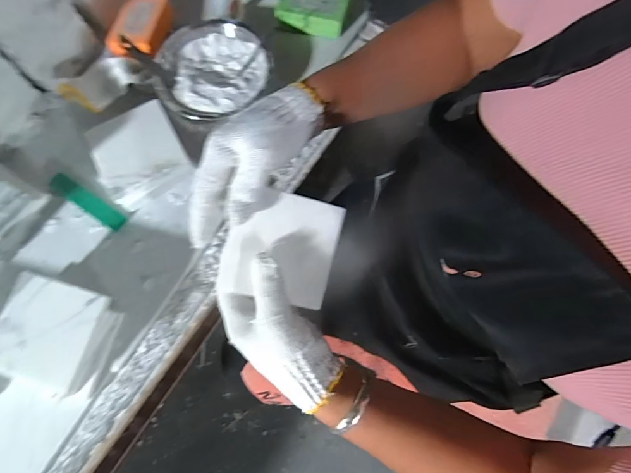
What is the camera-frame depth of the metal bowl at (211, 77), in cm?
48.8
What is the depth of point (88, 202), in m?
0.456
